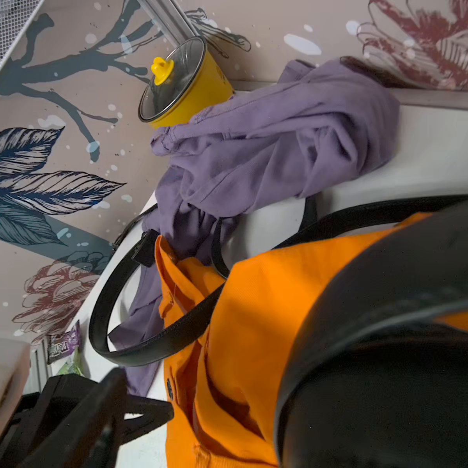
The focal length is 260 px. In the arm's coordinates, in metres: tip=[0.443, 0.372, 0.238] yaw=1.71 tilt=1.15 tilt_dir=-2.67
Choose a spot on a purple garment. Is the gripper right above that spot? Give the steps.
Purple garment: at (304, 133)
Where the gripper would land: (358, 401)
Offset right in the picture ≈ 0.028 m, after correcting for the viewing angle (in raw pixels, the point is left of the landing spot)
Offset up in the picture ≈ 0.228 m
Picture right, in the arm's axes = (cos(yaw), sin(yaw)) = (cos(1.71), sin(1.71)) = (-0.139, 0.990)
Picture up, in the arm's axes = (-sin(yaw), cos(yaw)) = (-0.990, -0.139)
Move = offset right * picture right + offset up * picture up = 0.028 * (-0.139, 0.990) + 0.228 * (-0.990, -0.139) = (-0.230, -0.004) m
New position = tip + move = (0.443, 0.372) + (-0.230, -0.004) = (0.213, 0.368) m
Length of the move = sqrt((-0.230)^2 + (-0.004)^2) = 0.230 m
Lined up (within 0.02 m)? 0.230 >= 0.02, so no
